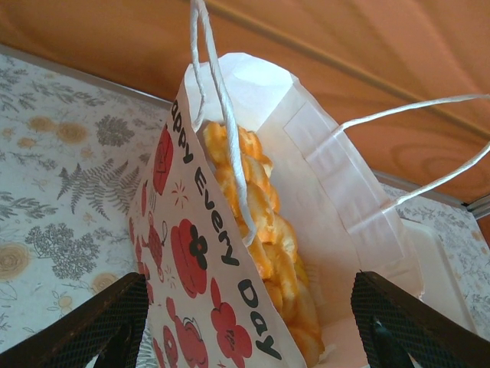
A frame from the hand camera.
are my fingertips left of the fake bread at (272, 251)? Format: JSON

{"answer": true}

Express, in the camera's frame, the shift needed to bring the bag at (213, 317) to the location of the fake bread at (272, 251): left/right, up/down, forward/back. I need it in meters. Use signs: + is left and down and forward. Format: JSON

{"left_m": -0.042, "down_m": -0.038, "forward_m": 0.026}

